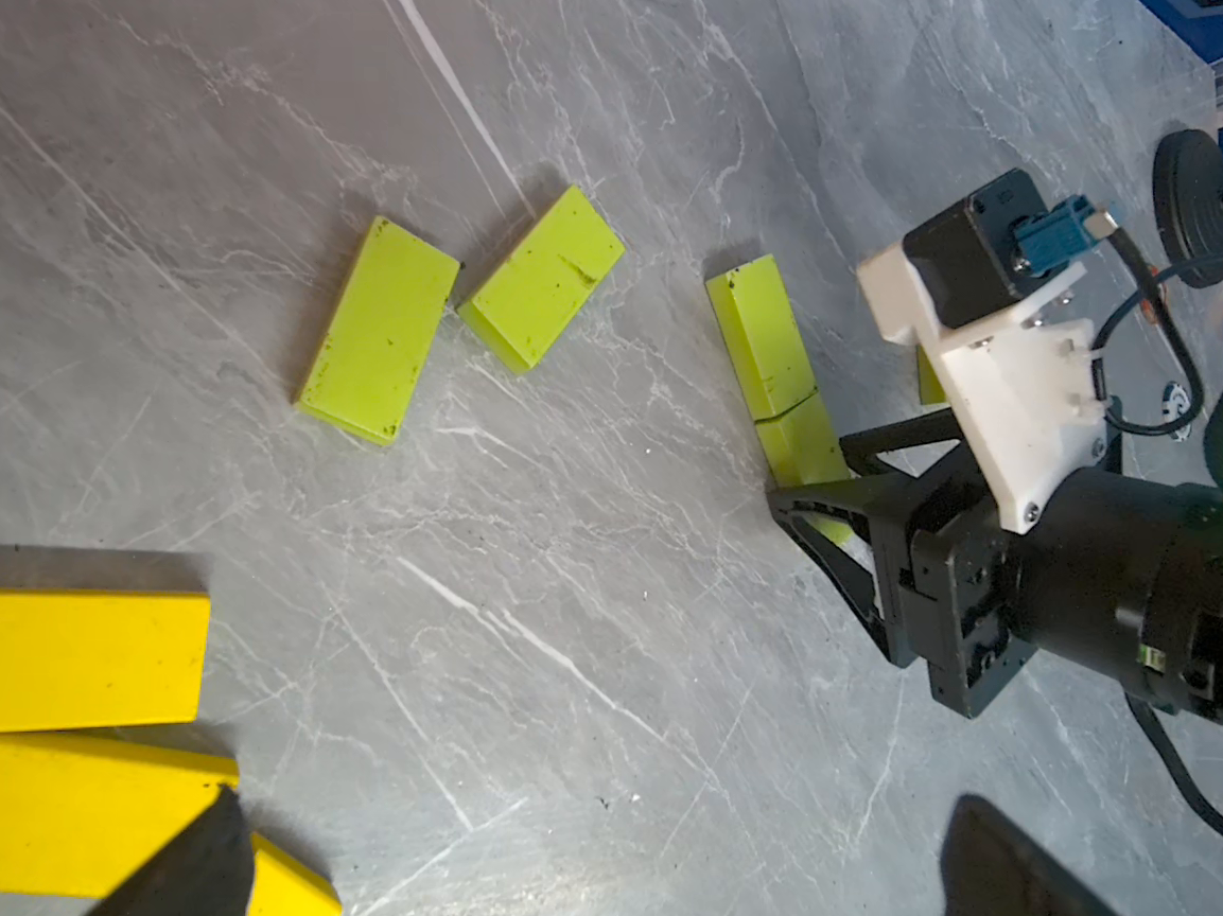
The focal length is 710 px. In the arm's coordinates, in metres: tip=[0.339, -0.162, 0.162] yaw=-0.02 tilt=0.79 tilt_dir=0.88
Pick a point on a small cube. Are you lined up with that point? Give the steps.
Small cube: pixel (297, 906)
Going straight down, the gripper lands at: (352, 665)
Offset right in the image ≈ -0.015 m
Offset up in the image ≈ -0.055 m
Image right, in the arm's axes = (cos(yaw), sin(yaw)) = (cos(-0.02), sin(-0.02)) = (1.000, -0.020)
Image up, in the arm's axes = (-sin(yaw), cos(yaw)) = (0.020, 1.000)
Move = offset right × image right + offset up × image up = -0.015 × (1.000, -0.020) + (-0.055) × (0.020, 1.000) = (-0.016, -0.055) m
Goal = tip + move = (0.339, -0.162) + (-0.016, -0.055) = (0.323, -0.217) m
Distance to move = √((-0.016)² + (-0.055)²) = 0.057 m
Lined up (within 0.02 m)? 0.057 ≥ 0.02, so no
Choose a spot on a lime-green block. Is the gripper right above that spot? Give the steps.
Lime-green block: pixel (353, 394)
Going straight down, the gripper lands at: (352, 665)
Offset right in the image ≈ -0.006 m
Offset up in the image ≈ 0.076 m
Image right, in the arm's axes = (cos(yaw), sin(yaw)) = (cos(-0.02), sin(-0.02)) = (1.000, -0.020)
Image up, in the arm's axes = (-sin(yaw), cos(yaw)) = (0.020, 1.000)
Move = offset right × image right + offset up × image up = -0.006 × (1.000, -0.020) + 0.076 × (0.020, 1.000) = (-0.004, 0.076) m
Goal = tip + move = (0.339, -0.162) + (-0.004, 0.076) = (0.335, -0.086) m
Distance to move = √((-0.004)² + 0.076²) = 0.076 m
Lined up (within 0.02 m)? 0.076 ≥ 0.02, so no
